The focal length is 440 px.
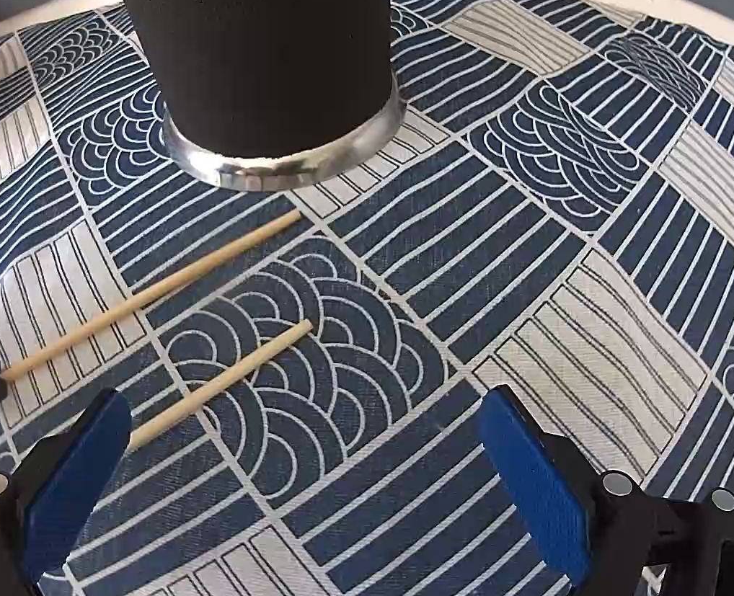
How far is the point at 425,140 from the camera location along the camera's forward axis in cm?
18.3

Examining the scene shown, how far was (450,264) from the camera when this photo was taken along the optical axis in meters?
0.156

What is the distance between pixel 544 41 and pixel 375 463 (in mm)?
256

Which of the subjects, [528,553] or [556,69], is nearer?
[528,553]

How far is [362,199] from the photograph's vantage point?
169 millimetres

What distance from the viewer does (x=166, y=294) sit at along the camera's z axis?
0.492ft

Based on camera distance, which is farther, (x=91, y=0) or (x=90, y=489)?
(x=91, y=0)

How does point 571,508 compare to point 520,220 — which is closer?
point 571,508

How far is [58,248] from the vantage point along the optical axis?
0.523ft

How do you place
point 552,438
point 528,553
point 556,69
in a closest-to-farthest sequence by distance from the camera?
point 552,438 < point 528,553 < point 556,69

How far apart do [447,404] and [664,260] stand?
4.51 inches

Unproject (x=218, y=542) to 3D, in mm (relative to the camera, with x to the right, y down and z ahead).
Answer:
(-41, 74, 113)

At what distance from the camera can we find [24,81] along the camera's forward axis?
23.0 centimetres

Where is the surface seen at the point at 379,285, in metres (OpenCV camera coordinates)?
(0.004, -0.004, 0.152)

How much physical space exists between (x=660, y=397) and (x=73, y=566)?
0.209m

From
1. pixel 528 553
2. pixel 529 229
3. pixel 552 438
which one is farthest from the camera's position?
pixel 529 229

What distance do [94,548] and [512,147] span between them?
0.226m

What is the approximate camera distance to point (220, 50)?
12.2 cm

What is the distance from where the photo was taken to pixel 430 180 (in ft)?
0.569

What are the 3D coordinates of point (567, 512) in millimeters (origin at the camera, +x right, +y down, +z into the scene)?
(39, 41, 72)

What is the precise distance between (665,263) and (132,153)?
0.814 ft

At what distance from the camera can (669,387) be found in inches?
5.26

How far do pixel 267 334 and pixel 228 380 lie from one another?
0.020 metres
